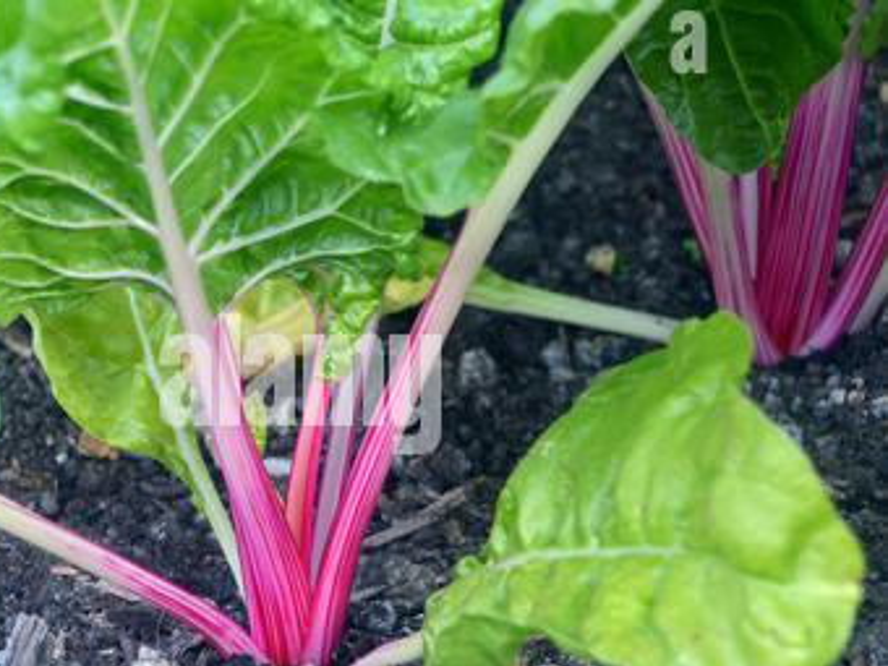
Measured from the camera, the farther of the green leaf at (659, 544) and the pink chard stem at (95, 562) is the pink chard stem.
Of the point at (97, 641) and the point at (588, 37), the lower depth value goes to the point at (588, 37).
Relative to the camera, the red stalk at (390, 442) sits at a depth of 88cm.
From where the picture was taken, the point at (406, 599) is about 94cm away.
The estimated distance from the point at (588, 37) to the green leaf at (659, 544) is 16cm.
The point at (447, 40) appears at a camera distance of 83cm.
